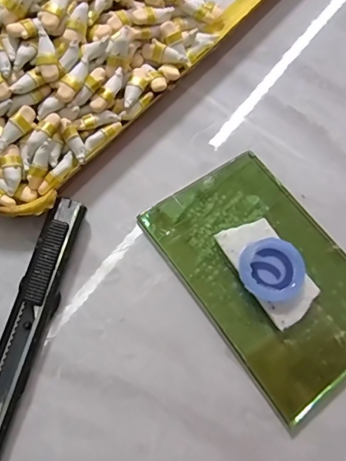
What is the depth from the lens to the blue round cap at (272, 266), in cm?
18.2
